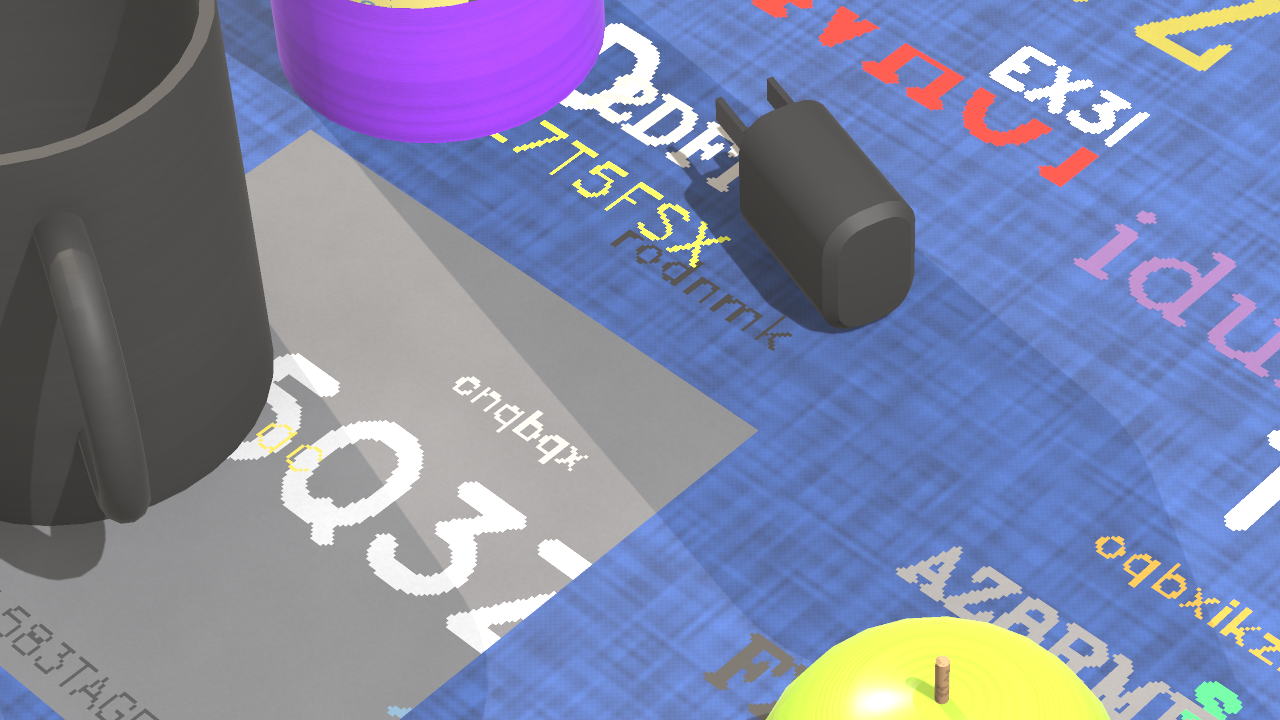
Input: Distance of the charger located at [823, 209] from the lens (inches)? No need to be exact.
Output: 30
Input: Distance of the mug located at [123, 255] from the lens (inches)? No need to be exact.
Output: 28
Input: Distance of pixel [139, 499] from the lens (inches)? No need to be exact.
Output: 28
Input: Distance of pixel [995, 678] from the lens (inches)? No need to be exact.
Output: 26
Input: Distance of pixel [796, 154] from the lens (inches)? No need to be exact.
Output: 31
